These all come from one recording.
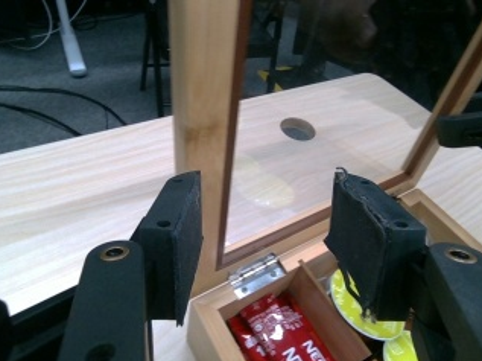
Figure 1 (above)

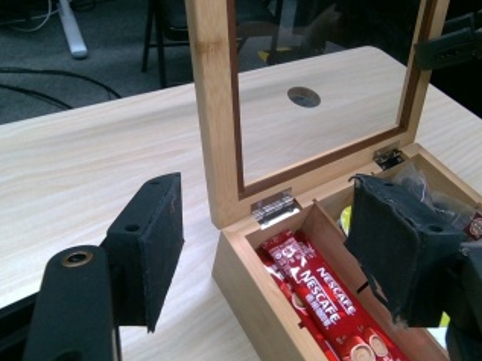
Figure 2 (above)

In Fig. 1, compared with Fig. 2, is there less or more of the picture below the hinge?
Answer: less
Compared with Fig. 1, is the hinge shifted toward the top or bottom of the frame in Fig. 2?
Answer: top
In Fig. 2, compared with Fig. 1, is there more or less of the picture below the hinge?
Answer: more
